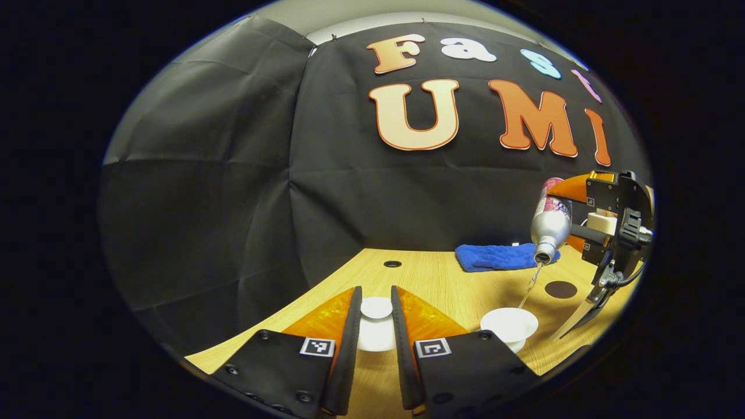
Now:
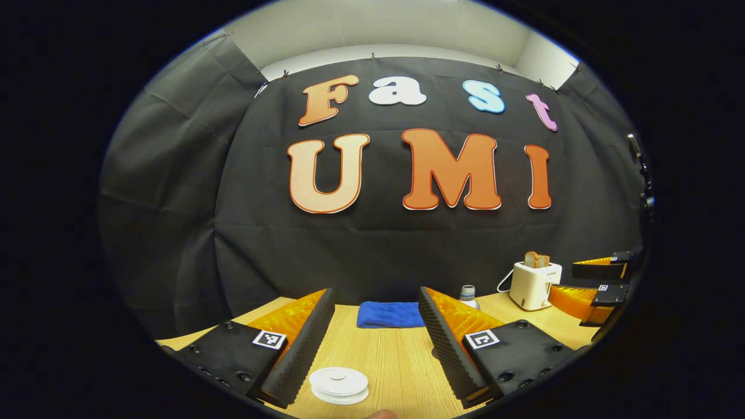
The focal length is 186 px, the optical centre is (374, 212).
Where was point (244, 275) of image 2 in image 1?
[325, 227]
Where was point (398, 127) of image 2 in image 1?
[481, 77]
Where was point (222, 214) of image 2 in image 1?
[298, 163]
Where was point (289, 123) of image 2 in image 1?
[362, 72]
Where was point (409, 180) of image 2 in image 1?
[502, 121]
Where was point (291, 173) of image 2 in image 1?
[377, 114]
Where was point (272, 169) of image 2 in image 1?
[352, 113]
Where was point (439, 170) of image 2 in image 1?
[527, 116]
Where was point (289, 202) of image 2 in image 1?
[378, 142]
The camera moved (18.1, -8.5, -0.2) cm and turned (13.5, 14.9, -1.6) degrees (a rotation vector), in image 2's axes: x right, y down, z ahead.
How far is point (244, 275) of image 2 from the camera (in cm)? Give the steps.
Match in image 1: (325, 227)
Lens distortion: too large to triangulate
Estimated depth ≈ 59.9 cm
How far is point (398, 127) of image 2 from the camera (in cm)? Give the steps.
Match in image 1: (481, 77)
Lens distortion: too large to triangulate
Estimated depth ≈ 62.2 cm
